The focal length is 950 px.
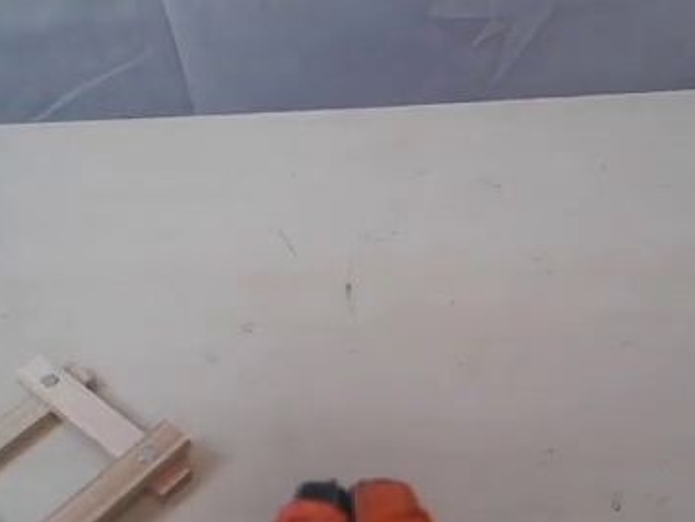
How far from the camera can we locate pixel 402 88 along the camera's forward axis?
78.1cm

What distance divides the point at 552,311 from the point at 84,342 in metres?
0.25

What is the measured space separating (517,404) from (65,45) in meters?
0.52

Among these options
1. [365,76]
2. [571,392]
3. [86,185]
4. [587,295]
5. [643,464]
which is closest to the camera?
[643,464]

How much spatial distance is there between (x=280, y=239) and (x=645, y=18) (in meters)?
0.34

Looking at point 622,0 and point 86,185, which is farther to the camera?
point 622,0

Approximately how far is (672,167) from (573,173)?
2.27 inches

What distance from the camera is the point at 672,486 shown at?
40.7 cm

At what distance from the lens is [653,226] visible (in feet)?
1.75

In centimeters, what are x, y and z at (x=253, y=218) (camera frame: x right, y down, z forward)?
(-5.7, -2.6, 57.9)

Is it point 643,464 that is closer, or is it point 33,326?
point 643,464

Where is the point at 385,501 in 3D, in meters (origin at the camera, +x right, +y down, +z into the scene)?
(0.004, 0.028, 0.111)

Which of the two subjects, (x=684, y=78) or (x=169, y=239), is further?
(x=684, y=78)

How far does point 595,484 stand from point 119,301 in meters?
0.28

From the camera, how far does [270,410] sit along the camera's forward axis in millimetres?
463

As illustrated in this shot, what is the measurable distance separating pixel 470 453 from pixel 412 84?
1.362 ft

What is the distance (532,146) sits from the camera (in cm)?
60.4

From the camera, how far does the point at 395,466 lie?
430mm

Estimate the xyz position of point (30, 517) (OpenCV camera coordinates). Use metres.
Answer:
(-0.143, 0.116, 0.432)

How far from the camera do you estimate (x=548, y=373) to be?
462 millimetres

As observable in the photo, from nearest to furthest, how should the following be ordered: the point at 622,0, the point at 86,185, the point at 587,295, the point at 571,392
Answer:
the point at 571,392
the point at 587,295
the point at 86,185
the point at 622,0

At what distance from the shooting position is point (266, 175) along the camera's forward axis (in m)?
0.61

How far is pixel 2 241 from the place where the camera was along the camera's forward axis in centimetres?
58.7
